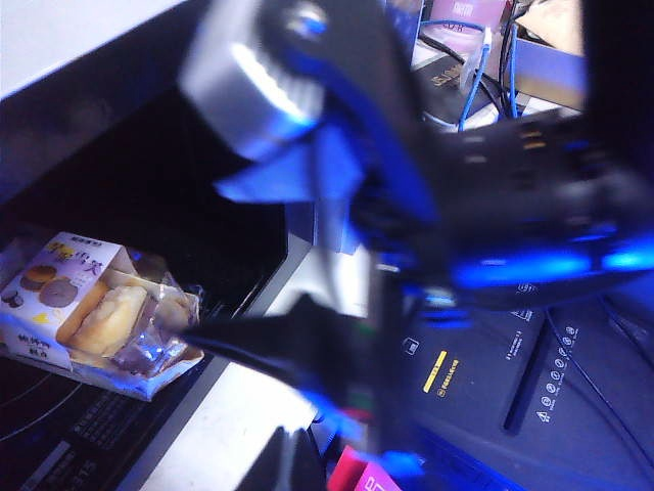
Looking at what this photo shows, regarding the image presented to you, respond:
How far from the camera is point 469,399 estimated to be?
598mm

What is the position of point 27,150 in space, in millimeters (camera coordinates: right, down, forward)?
(-73, -23, 110)

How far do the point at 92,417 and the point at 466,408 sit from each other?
45.4 cm

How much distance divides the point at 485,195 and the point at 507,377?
1.805 ft

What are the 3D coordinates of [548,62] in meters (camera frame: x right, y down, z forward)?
(0.269, -0.233, 0.591)

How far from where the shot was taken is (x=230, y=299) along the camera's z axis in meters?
0.32

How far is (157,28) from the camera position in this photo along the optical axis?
127 millimetres

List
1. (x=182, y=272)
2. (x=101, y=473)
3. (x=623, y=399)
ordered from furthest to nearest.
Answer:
(x=623, y=399), (x=182, y=272), (x=101, y=473)

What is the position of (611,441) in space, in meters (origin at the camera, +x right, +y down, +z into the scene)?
(0.339, 0.240, 0.572)

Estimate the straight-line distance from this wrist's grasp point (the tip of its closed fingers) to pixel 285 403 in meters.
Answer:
0.24

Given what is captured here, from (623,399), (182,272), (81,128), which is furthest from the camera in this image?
(623,399)

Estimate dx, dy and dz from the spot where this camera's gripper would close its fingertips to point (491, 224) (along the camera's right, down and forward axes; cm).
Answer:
(5.5, -4.4, 4.3)

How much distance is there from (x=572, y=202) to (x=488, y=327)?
57.5 cm

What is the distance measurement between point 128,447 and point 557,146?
26.3cm

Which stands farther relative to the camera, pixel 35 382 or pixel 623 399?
pixel 623 399

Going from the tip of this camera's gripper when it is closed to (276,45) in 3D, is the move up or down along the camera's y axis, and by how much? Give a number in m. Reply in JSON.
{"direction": "up", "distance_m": 0.085}

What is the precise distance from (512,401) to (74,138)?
0.61 meters

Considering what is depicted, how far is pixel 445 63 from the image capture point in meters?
0.60

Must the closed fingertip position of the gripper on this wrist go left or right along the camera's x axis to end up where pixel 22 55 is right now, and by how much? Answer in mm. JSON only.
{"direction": "left", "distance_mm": 71}

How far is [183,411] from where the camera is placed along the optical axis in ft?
0.93

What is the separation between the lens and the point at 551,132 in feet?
0.46

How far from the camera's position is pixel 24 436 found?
26.1 cm

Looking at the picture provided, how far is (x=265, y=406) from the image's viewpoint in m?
0.32

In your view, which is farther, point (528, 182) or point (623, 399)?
point (623, 399)

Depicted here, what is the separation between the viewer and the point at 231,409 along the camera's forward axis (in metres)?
0.31

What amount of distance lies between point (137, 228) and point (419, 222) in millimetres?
283

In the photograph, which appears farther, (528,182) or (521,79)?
(521,79)
